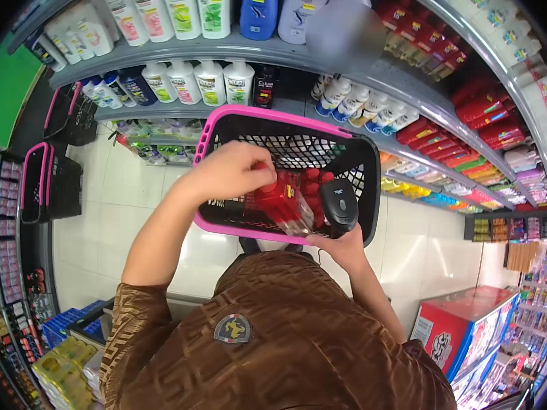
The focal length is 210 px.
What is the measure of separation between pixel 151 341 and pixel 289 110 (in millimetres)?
750

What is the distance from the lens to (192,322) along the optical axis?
0.219 m

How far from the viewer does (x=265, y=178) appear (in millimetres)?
304

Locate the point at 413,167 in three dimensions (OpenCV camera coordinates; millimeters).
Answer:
(802, -230, 1001)

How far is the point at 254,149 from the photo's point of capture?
1.011 ft

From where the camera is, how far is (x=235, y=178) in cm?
28.6

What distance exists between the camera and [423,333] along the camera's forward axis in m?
1.325

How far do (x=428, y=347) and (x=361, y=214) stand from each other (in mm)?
1753

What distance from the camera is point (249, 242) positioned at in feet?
4.487

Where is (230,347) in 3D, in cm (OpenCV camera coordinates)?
(-4.6, 15.1, 18.3)

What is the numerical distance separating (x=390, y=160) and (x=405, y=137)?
0.900ft

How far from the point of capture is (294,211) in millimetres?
392

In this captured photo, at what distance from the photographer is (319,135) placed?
0.670m

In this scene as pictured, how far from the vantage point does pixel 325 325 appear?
0.234m

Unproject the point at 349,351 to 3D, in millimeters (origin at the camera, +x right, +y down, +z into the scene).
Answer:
(90, 170, 191)
